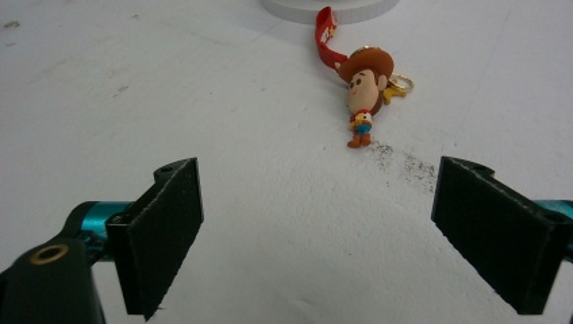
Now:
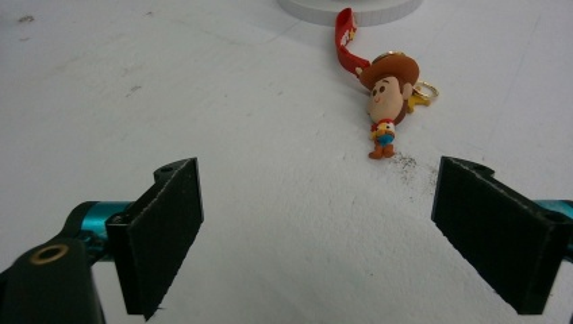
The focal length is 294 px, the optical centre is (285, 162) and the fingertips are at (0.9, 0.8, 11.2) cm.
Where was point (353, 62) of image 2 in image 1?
[332, 58]
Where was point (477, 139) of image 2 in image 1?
[450, 127]
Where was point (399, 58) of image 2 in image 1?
[374, 52]
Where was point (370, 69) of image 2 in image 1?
[348, 63]
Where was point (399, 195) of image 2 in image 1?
[376, 180]
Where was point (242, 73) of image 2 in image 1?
[227, 71]
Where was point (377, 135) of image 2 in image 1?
[355, 125]
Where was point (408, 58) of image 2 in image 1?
[383, 52]
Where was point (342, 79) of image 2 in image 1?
[322, 74]
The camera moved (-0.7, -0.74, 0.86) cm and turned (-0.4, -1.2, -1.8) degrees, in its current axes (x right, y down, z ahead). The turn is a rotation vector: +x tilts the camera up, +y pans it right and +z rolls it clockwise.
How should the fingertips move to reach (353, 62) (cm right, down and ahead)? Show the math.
In image 1: (332, 58)
Lens distortion: small
Without the rotation = (332, 58) rotated by (0.4, 1.2, 1.8) degrees = (342, 57)
Parallax in x = 342 − 353 = -11 px
Pixels from centre = 342 − 285 = 57 px
Depth = (focal length × move right − pixels from centre × move ahead) ÷ parallax = (294 × (-0.7) − 57 × 0.86) ÷ (-11) = (-205.8 − 49.02) ÷ (-11) = -254.82 ÷ (-11) = 23.2 cm
Right of the camera = (x − centre x) × depth ÷ focal length = (353 − 285) × 23.2 ÷ 294 = 5.4 cm
Down from the camera = (y − centre y) × depth ÷ focal length = (62 − 162) × 23.2 ÷ 294 = -7.9 cm
From the fingertips = (right, down, depth) − fingertips = (5.4, -7.9, 23.2) − (0.9, 0.8, 11.2) = (4.5, -8.7, 12.0) cm
Between the fingers? no
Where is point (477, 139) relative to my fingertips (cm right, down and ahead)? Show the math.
In image 1: (450, 127)
Lens distortion: small
Without the rotation = (450, 127) rotated by (0.4, 1.2, 1.8) degrees = (459, 130)
Parallax in x = 459 − 477 = -18 px
Pixels from centre = 459 − 285 = 174 px
Depth = (focal length × move right − pixels from centre × move ahead) ÷ parallax = (294 × (-0.7) − 174 × 0.86) ÷ (-18) = (-205.8 − 149.64) ÷ (-18) = -355.44 ÷ (-18) = 19.7 cm
Right of the camera ≈ 13.0 cm
Down from the camera ≈ -1.6 cm
From the fingertips = (right, down, depth) − fingertips = (13.0, -1.6, 19.7) − (0.9, 0.8, 11.2) = (12.1, -2.4, 8.5) cm
Between the fingers? no
